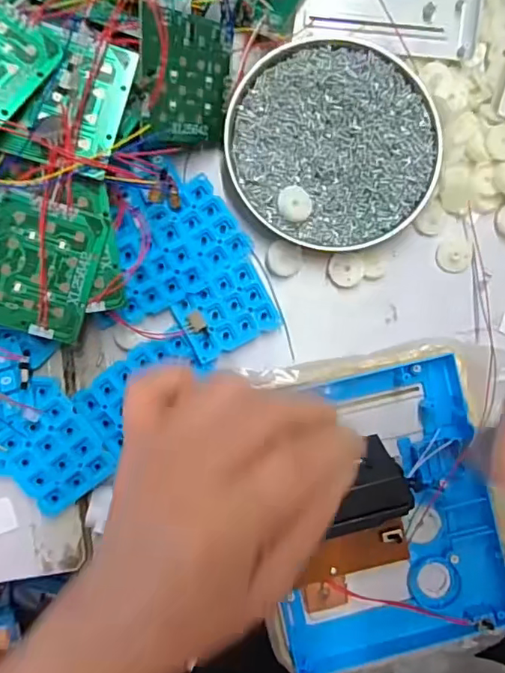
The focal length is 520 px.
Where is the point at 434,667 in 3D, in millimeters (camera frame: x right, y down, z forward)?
(113, 203, 315)

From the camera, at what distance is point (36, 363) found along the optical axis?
1.081ft

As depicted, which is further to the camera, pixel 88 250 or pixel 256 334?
pixel 256 334

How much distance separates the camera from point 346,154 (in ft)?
1.126

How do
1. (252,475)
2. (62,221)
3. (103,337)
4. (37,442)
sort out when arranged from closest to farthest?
1. (252,475)
2. (62,221)
3. (37,442)
4. (103,337)

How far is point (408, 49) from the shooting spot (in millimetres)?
341

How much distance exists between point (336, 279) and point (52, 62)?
202 millimetres

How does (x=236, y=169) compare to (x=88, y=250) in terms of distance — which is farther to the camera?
(x=236, y=169)

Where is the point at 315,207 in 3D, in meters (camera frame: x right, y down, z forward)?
(0.043, -0.085, 0.344)

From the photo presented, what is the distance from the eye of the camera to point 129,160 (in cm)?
28.8

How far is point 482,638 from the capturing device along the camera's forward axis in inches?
11.93

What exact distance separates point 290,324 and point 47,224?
0.159m

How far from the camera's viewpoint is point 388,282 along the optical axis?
0.352 meters

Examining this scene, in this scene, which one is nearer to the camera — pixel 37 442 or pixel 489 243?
pixel 37 442

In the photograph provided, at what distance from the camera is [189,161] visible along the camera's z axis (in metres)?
0.356

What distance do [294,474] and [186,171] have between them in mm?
240

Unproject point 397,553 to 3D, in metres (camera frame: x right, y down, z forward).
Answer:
(0.087, 0.129, 0.307)

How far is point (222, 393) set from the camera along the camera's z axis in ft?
0.682

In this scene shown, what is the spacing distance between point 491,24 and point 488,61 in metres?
0.024

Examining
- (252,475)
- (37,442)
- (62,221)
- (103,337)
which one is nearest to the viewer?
(252,475)

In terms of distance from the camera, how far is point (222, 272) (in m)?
0.343

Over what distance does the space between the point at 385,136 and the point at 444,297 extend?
0.114 meters

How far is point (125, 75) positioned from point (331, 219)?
0.485 ft
